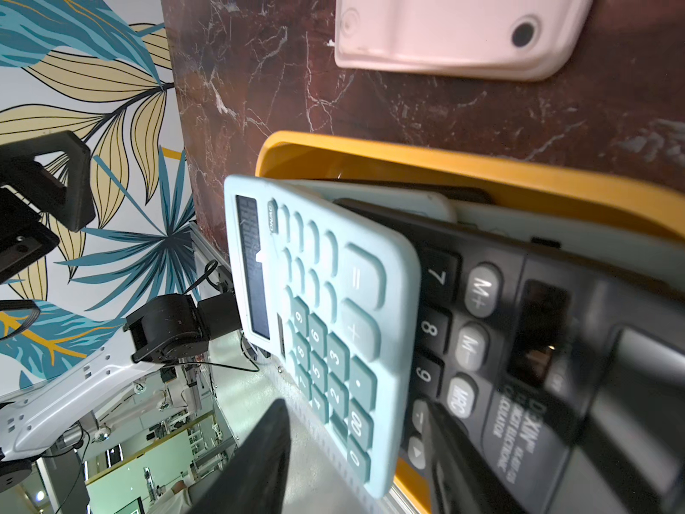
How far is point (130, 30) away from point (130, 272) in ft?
1.462

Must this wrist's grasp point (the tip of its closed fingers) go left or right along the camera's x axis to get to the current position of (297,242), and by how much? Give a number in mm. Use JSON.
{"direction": "left", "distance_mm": 25}

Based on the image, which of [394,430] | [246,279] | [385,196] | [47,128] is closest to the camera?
[394,430]

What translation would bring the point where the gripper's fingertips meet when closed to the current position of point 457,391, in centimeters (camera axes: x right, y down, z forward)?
(4.0, -0.1, 1.4)

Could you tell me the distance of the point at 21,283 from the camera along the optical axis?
56.0 cm

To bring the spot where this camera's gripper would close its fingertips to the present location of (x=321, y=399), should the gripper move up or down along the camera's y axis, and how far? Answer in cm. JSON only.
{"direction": "down", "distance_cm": 2.0}

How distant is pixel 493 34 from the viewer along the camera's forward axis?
11.7 cm

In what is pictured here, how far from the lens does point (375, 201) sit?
5.37 inches

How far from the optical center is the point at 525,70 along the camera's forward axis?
4.55 inches

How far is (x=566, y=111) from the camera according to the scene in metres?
0.117

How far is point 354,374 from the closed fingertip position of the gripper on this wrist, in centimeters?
2.1

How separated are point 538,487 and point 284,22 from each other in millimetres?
325

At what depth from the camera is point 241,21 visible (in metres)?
0.303

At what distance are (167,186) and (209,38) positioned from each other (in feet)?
1.212

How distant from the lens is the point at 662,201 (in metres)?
0.058

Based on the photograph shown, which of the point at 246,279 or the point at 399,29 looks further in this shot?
the point at 246,279

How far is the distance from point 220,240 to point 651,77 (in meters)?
0.568

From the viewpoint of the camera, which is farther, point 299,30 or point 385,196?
point 299,30

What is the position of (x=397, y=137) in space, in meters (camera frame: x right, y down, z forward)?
(0.037, -0.073, 0.186)

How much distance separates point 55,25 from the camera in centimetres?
47.1

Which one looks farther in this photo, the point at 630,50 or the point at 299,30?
the point at 299,30

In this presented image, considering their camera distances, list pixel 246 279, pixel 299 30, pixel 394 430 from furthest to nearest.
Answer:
pixel 299 30 → pixel 246 279 → pixel 394 430

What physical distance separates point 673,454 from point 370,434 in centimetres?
8.9

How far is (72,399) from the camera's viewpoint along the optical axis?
1.303 ft

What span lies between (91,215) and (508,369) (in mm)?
292

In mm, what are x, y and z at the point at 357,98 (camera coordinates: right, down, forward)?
(11, -106, 205)

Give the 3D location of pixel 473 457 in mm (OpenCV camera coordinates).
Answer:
(32, 45, 69)
